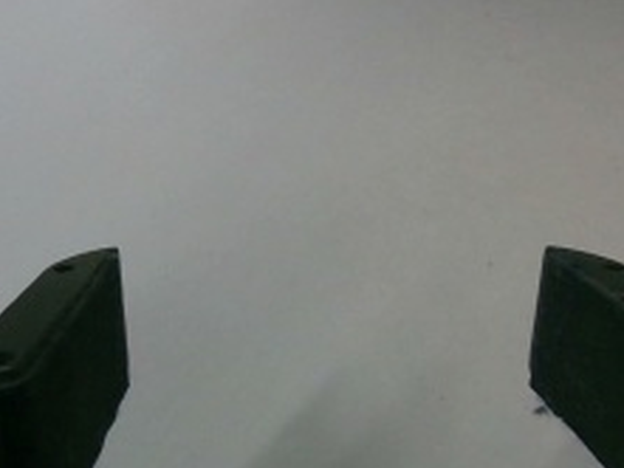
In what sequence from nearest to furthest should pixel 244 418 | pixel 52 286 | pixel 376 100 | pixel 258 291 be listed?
pixel 52 286 → pixel 244 418 → pixel 258 291 → pixel 376 100

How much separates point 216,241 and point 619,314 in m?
0.12

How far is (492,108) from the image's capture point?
0.686 feet

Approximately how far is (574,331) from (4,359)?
0.08 meters

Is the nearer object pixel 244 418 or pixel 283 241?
pixel 244 418

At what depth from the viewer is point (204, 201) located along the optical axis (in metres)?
0.19

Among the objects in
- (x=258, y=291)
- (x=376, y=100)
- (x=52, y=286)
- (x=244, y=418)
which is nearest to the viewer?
(x=52, y=286)

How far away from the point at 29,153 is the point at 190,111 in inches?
2.27

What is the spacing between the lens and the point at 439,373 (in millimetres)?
151

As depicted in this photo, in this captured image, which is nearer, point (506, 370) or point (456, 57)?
point (506, 370)

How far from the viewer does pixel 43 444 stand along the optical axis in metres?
0.07

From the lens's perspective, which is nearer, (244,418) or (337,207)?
(244,418)

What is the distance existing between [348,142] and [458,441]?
0.334 feet

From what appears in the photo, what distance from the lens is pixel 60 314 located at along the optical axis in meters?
0.08

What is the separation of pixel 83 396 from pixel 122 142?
0.14 metres

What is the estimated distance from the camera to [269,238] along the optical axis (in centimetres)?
18.0

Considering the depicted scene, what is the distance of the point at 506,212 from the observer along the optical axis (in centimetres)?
18.1

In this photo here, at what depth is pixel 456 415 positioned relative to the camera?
5.66 inches

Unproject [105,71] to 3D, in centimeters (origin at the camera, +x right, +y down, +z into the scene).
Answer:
(-8.0, -6.3, 23.5)

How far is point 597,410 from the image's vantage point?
8.6 cm

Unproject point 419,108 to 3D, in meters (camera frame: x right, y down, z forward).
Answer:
(0.036, -0.043, 0.211)

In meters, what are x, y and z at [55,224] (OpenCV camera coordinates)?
(-0.080, -0.003, 0.187)
